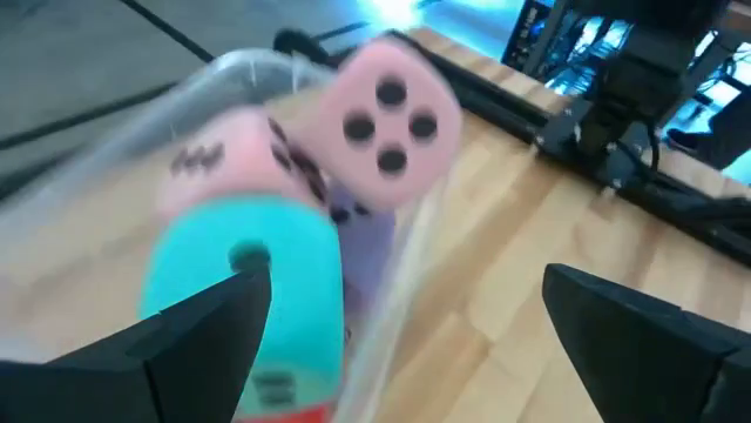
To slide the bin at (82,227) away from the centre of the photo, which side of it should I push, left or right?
Right.
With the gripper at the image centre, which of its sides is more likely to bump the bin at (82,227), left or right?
Left.
